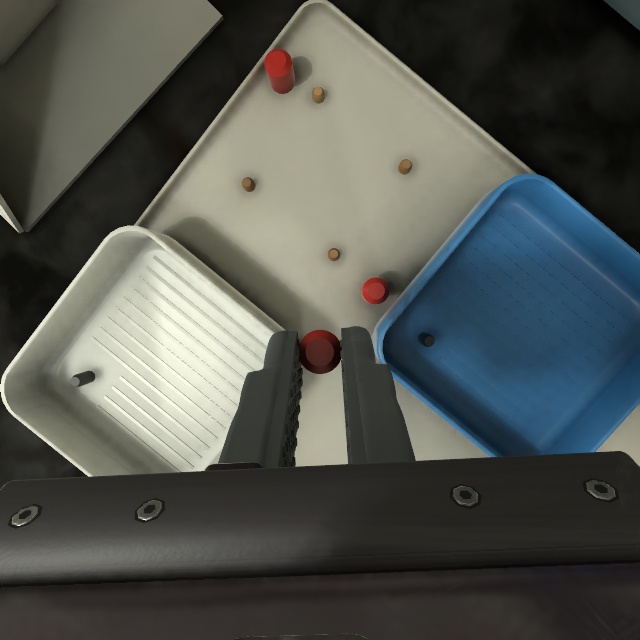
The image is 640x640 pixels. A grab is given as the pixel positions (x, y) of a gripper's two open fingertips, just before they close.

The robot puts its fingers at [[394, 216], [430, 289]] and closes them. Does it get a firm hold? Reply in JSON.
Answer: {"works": false, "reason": "misses"}

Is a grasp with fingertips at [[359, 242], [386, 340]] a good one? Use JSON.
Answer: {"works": true}

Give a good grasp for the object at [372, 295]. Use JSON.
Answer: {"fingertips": [[364, 262], [381, 320]]}

